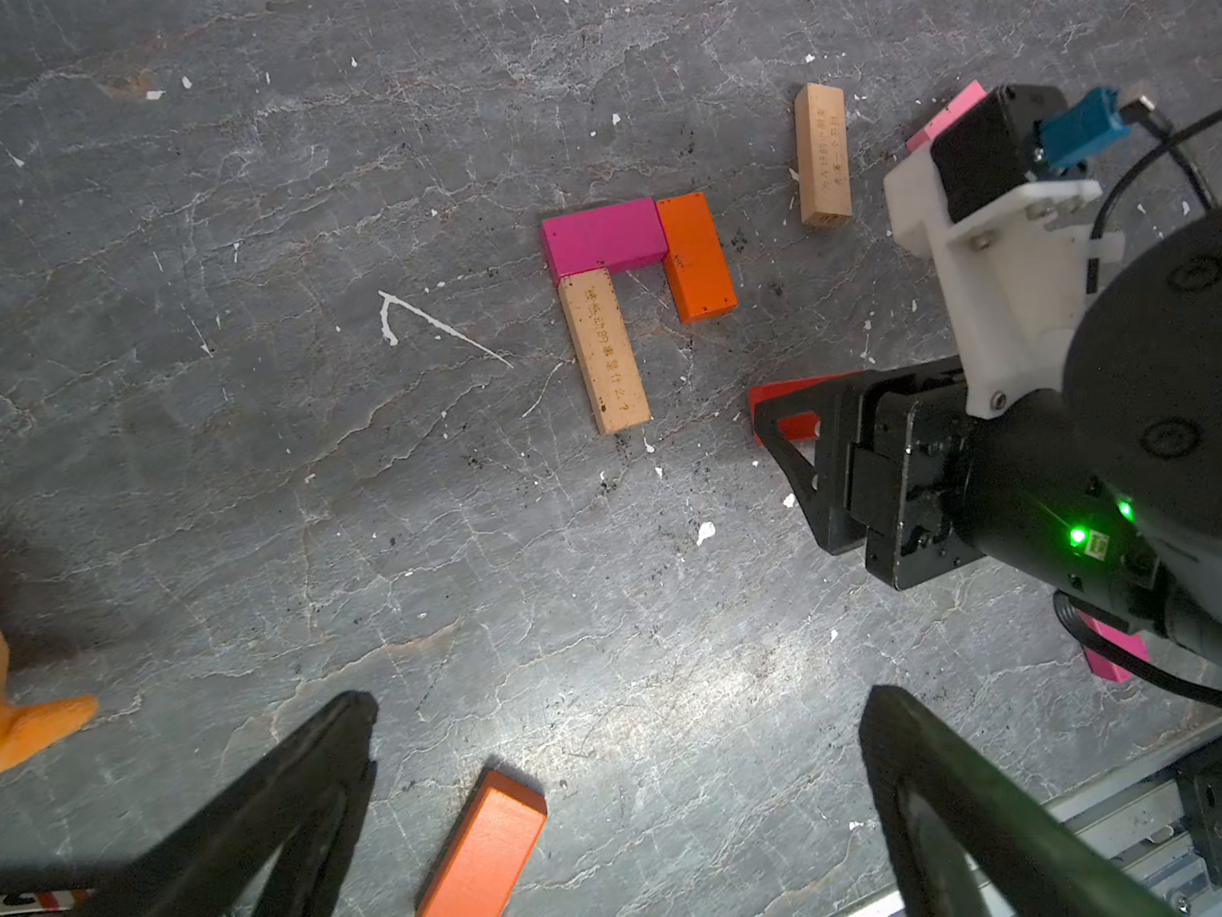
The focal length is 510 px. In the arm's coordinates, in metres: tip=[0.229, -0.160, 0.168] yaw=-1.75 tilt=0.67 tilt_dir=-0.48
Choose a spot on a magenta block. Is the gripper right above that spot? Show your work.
Magenta block: pixel (609, 237)
Going straight down, the gripper lands at: (546, 608)
Gap right in the picture ~ 0.027 m
Gap up in the picture ~ 0.171 m
Picture right, in the arm's axes = (cos(yaw), sin(yaw)) = (cos(-1.75), sin(-1.75)) = (-0.178, -0.984)
Picture up, in the arm's axes = (-sin(yaw), cos(yaw)) = (0.984, -0.178)
Move = gap right * picture right + gap up * picture up = 0.027 * (-0.178, -0.984) + 0.171 * (0.984, -0.178) = (0.163, -0.057) m
Goal = tip + move = (0.229, -0.160) + (0.163, -0.057) = (0.392, -0.217) m
Distance to move = sqrt(0.163**2 + (-0.057)**2) = 0.173 m
Lined up (within 0.02 m)? 0.173 >= 0.02, so no
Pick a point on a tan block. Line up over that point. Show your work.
Tan block: pixel (589, 297)
Going straight down, the gripper lands at: (546, 608)
Gap right in the picture ~ 0.016 m
Gap up in the picture ~ 0.140 m
Picture right, in the arm's axes = (cos(yaw), sin(yaw)) = (cos(-1.75), sin(-1.75)) = (-0.178, -0.984)
Picture up, in the arm's axes = (-sin(yaw), cos(yaw)) = (0.984, -0.178)
Move = gap right * picture right + gap up * picture up = 0.016 * (-0.178, -0.984) + 0.140 * (0.984, -0.178) = (0.135, -0.041) m
Goal = tip + move = (0.229, -0.160) + (0.135, -0.041) = (0.364, -0.201) m
Distance to move = sqrt(0.135**2 + (-0.041)**2) = 0.141 m
Lined up already (within 0.02 m)? 0.141 >= 0.02, so no
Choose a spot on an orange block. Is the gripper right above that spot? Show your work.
Orange block: pixel (487, 854)
Going straight down, the gripper lands at: (546, 608)
Gap right in the picture ~ -0.023 m
Gap up in the picture ~ -0.092 m
Picture right, in the arm's axes = (cos(yaw), sin(yaw)) = (cos(-1.75), sin(-1.75)) = (-0.178, -0.984)
Picture up, in the arm's axes = (-sin(yaw), cos(yaw)) = (0.984, -0.178)
Move = gap right * picture right + gap up * picture up = -0.023 * (-0.178, -0.984) + (-0.092) * (0.984, -0.178) = (-0.086, 0.039) m
Goal = tip + move = (0.229, -0.160) + (-0.086, 0.039) = (0.143, -0.121) m
Distance to move = sqrt((-0.086)**2 + 0.039**2) = 0.094 m
Lined up (within 0.02 m)? 0.094 >= 0.02, so no
